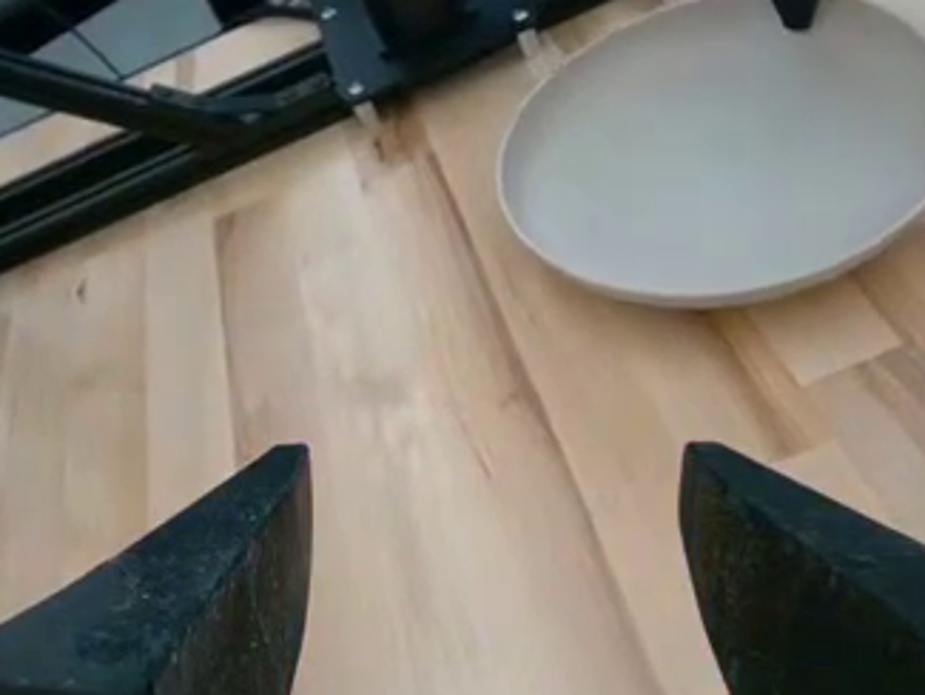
the cream-topped plate near [732, 146] horizontal offset from tool tip ... right 0.139 m
remaining stroke from the fingertips to the cream-topped plate near [732, 146] ... 0.348 m
